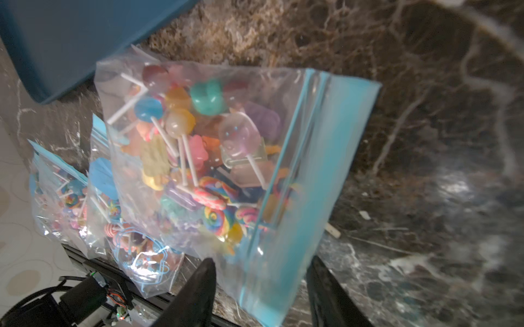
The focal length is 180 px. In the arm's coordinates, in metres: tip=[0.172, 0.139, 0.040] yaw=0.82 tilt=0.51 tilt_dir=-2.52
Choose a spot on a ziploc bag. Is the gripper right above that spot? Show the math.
Ziploc bag: at (221, 194)
Where the gripper would land: (286, 226)
Offset right in the picture ~ -0.031 m
Offset up in the picture ~ 0.027 m
Picture right, in the arm's axes = (cos(yaw), sin(yaw)) = (cos(0.82), sin(0.82)) = (0.682, 0.731)
Picture up, in the arm's axes = (-sin(yaw), cos(yaw)) = (-0.731, 0.682)
Move = offset right * picture right + offset up * picture up = -0.031 * (0.682, 0.731) + 0.027 * (-0.731, 0.682) = (-0.041, -0.004) m
Target = tip + move = (0.172, 0.139) + (-0.041, -0.004) = (0.131, 0.135) m
Length of the move = sqrt((-0.041)**2 + (-0.004)**2) = 0.041 m
Lined up (within 0.02 m)? 0.041 >= 0.02, so no
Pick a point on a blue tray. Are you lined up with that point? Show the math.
Blue tray: at (57, 35)
Where the gripper would land: (286, 226)
Offset right in the picture ~ -0.238 m
Offset up in the picture ~ 0.124 m
Picture right, in the arm's axes = (cos(yaw), sin(yaw)) = (cos(0.82), sin(0.82)) = (0.682, 0.731)
Picture up, in the arm's axes = (-sin(yaw), cos(yaw)) = (-0.731, 0.682)
Move = offset right * picture right + offset up * picture up = -0.238 * (0.682, 0.731) + 0.124 * (-0.731, 0.682) = (-0.253, -0.089) m
Target = tip + move = (0.172, 0.139) + (-0.253, -0.089) = (-0.081, 0.050) m
Length of the move = sqrt((-0.253)**2 + (-0.089)**2) = 0.268 m
Lined up (within 0.02 m)? 0.268 >= 0.02, so no
